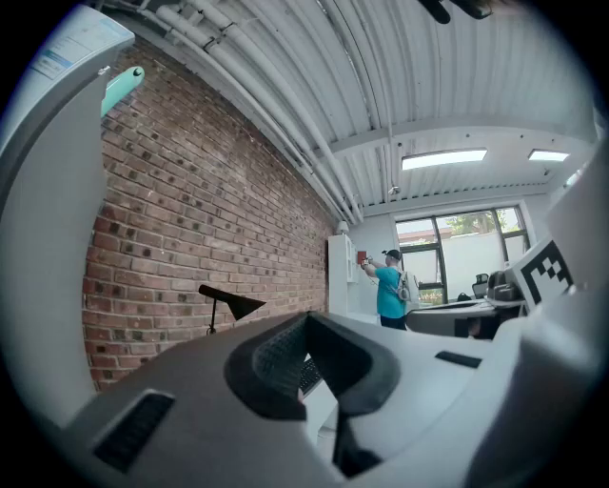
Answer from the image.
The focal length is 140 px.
Along the camera's viewing axis, the lamp at (234,303) is 54.5cm out.
Given point (254,314) and point (346,209), the farther one from the lens is point (346,209).
From where the picture was taken, point (201,227) is about 64.2cm away.
Weighing point (337,245) against point (328,354) for camera distance, the nearer is point (328,354).
Of point (312,250) and point (252,154), the more distant from the viewpoint is point (312,250).
